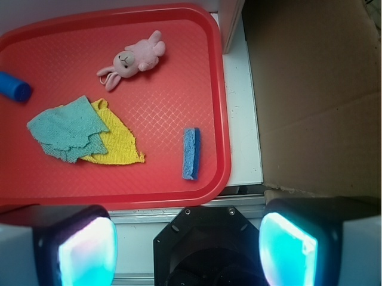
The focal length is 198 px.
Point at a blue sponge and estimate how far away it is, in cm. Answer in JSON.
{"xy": [191, 153], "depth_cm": 27.6}
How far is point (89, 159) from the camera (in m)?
0.283
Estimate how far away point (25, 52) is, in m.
0.315
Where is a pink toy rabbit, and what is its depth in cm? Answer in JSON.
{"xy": [133, 58], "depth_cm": 27.8}
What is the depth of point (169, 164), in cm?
29.3
